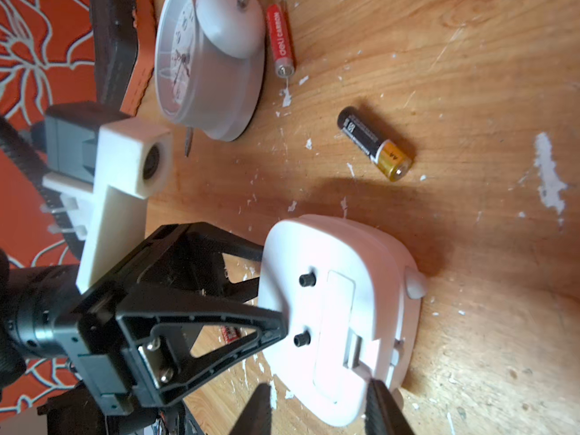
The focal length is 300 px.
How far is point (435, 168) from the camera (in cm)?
14.3
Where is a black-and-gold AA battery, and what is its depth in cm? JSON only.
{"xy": [382, 150], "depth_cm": 14.8}
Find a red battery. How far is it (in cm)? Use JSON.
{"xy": [281, 43], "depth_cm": 21.1}
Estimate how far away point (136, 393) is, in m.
0.168
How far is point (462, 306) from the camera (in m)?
0.135
